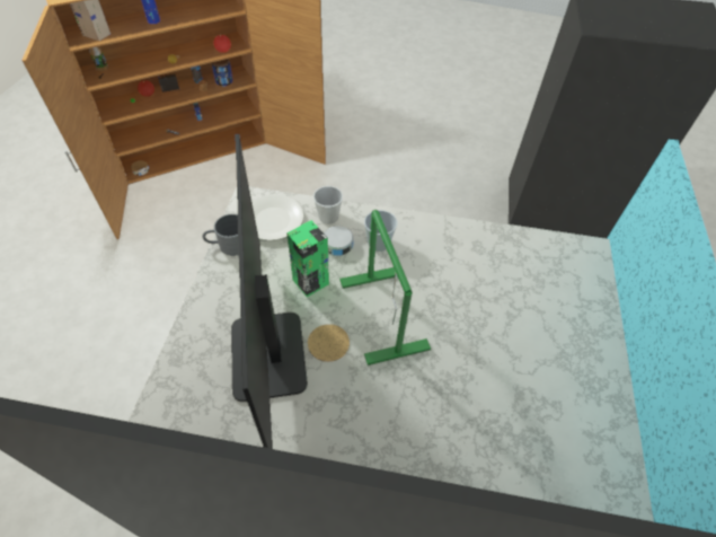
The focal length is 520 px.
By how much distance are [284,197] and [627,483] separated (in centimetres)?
111.0

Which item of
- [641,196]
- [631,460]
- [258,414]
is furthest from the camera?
[641,196]

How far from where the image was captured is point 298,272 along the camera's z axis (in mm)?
1284

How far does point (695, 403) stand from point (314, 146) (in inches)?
87.36

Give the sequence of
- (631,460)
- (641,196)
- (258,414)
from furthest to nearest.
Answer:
1. (641,196)
2. (631,460)
3. (258,414)

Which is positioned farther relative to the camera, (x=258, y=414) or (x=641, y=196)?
(x=641, y=196)

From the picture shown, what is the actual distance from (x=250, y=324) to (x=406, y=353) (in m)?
0.483

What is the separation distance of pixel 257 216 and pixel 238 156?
0.488 metres

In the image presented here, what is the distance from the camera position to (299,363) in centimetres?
120.4

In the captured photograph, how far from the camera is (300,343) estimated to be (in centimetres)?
123.7

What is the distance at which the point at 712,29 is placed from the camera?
184.6cm

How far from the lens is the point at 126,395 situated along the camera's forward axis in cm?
201.3

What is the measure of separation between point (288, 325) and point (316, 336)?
76 mm

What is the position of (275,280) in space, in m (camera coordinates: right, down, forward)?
(-0.218, 0.031, 1.361)

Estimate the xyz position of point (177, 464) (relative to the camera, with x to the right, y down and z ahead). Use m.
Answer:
(-0.226, 0.245, 0.646)

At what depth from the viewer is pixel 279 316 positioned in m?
1.282

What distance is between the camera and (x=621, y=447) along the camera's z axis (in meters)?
1.114

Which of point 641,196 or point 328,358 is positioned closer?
point 328,358

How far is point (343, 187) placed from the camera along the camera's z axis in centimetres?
274.9

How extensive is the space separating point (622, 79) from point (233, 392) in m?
1.753

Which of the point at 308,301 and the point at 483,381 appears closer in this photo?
the point at 483,381

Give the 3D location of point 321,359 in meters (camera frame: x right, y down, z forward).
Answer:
(-0.086, 0.214, 1.220)

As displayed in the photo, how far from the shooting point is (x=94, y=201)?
2642 millimetres
